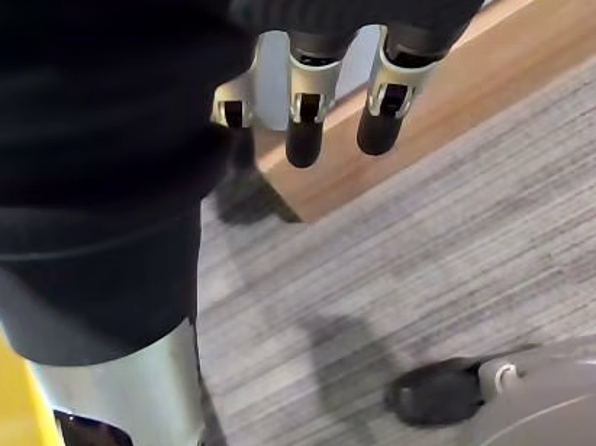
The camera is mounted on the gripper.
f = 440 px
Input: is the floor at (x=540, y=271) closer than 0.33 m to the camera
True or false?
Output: false
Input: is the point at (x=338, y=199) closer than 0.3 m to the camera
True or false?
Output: false
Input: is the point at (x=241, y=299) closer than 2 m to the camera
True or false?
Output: true
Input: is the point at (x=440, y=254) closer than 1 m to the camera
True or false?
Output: true
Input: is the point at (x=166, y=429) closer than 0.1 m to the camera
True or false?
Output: true
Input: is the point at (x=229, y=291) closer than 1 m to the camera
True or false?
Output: true
